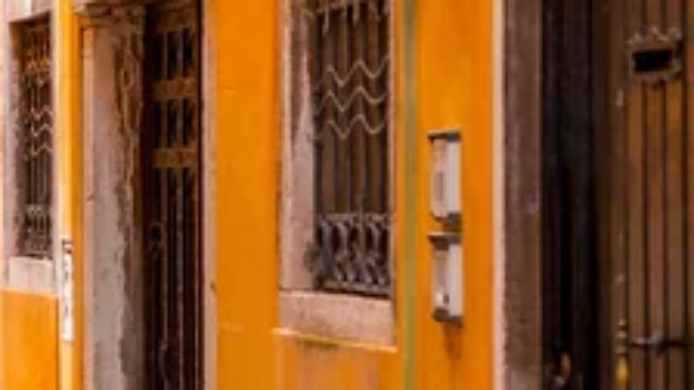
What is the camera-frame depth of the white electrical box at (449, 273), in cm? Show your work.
Edge pixels: (447, 233), (447, 323)
Actual size parallel to the image plane ≈ 17.4 cm
Apparent size = 323 - 233 = 90 px
Focal length ≈ 2860 px
Depth = focal length × actual size / apparent size = 2860 × 17.4 / 90 = 552.9 cm
